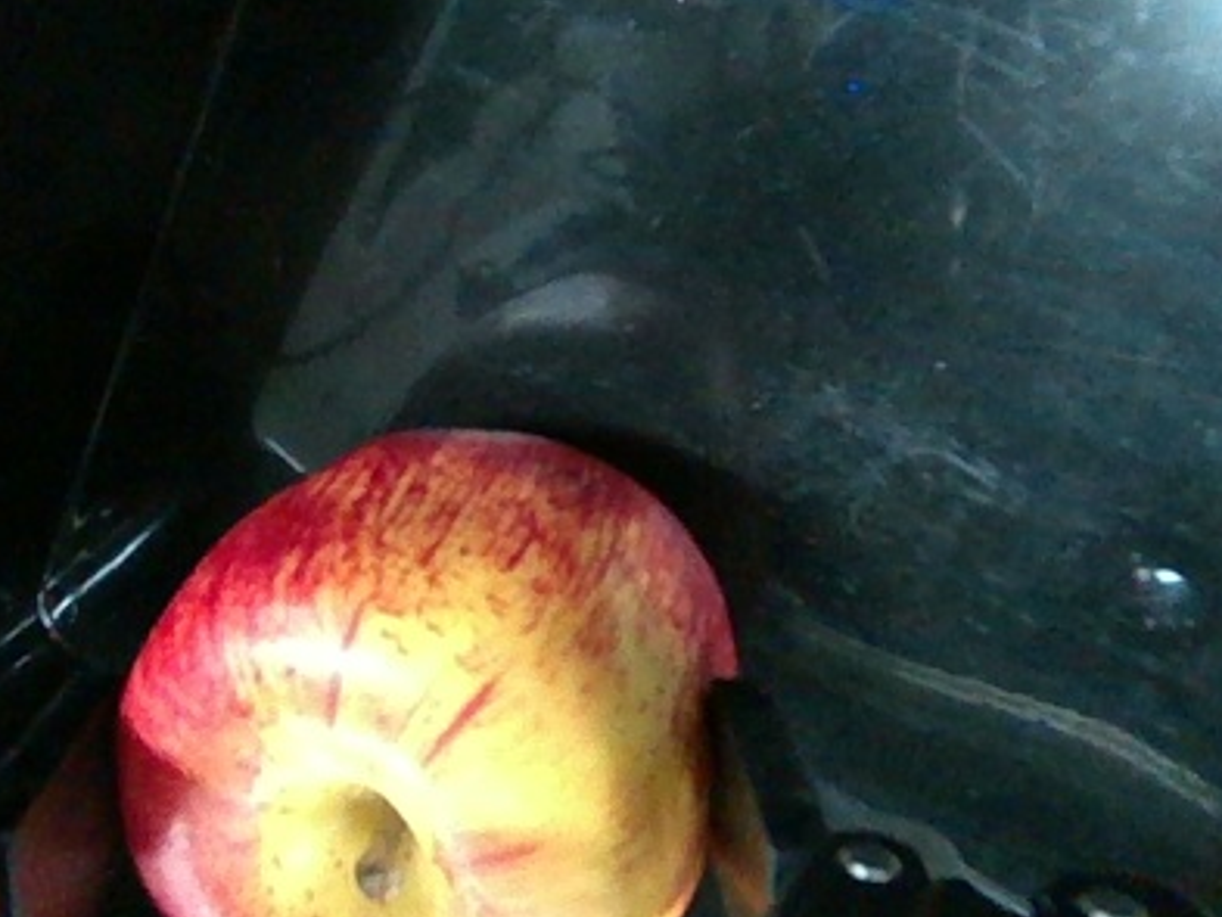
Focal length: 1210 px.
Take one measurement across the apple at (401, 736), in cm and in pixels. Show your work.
True size ≈ 6.7 cm
Opposite edges: (122, 736), (707, 736)
Size in pixels = 707 - 122 = 585 px
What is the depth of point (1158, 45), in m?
0.140
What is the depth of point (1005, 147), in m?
0.149
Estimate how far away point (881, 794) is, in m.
0.178
